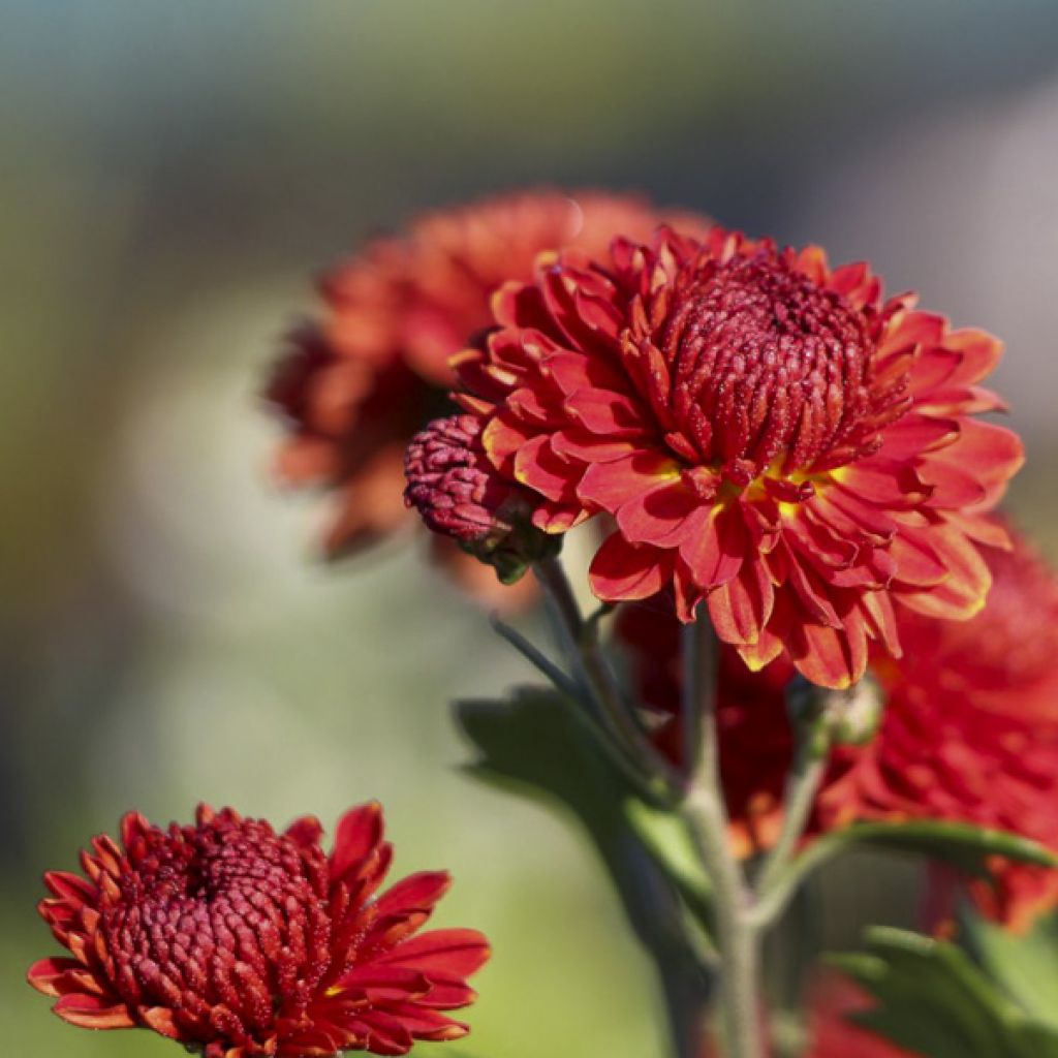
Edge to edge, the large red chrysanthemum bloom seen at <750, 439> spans 4.6 centimeters.
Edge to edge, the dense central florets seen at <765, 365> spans 1.9 centimeters.
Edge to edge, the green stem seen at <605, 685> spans 0.3 centimeters.
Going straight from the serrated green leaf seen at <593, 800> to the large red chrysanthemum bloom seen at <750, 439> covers 5.7 centimeters.
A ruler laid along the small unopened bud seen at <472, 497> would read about 1.5 centimeters.
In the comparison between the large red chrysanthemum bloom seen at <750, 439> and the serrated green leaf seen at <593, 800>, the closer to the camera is the large red chrysanthemum bloom.
